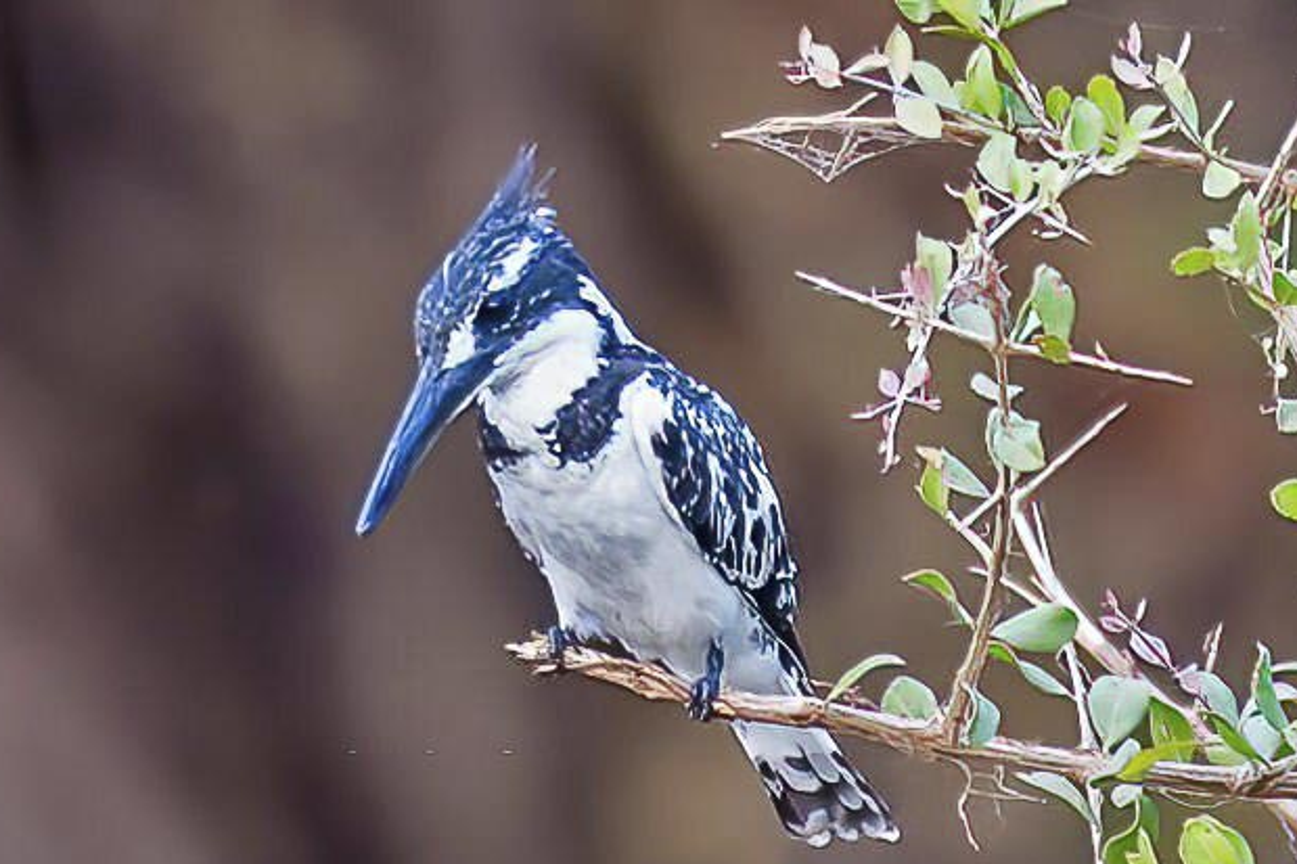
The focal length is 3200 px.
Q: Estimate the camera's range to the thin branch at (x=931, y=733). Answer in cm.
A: 70.7 centimetres
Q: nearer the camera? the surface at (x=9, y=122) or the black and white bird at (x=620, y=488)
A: The black and white bird at (x=620, y=488)
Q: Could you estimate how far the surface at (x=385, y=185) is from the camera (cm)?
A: 115.4 centimetres
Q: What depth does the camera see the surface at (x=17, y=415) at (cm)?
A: 116.9 centimetres
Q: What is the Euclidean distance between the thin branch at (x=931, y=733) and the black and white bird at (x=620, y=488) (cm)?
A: 20.4 centimetres
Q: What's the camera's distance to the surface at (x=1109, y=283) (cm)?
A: 114.0 centimetres
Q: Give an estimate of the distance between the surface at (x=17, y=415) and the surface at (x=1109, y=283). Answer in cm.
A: 39.5 centimetres
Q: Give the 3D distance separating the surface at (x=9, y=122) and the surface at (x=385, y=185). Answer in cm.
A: 14.2 centimetres
